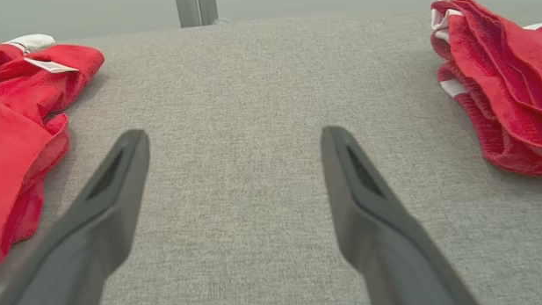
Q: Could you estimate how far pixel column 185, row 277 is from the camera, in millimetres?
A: About 215 mm.
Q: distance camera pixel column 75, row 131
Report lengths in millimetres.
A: The depth is 302 mm.
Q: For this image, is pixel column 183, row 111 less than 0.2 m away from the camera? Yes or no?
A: No
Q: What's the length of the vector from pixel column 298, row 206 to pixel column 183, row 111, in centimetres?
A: Roughly 12.2 cm in a straight line.
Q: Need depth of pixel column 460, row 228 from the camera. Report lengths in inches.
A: 9.2 in or so.
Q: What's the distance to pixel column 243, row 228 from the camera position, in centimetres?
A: Around 23.4 cm.
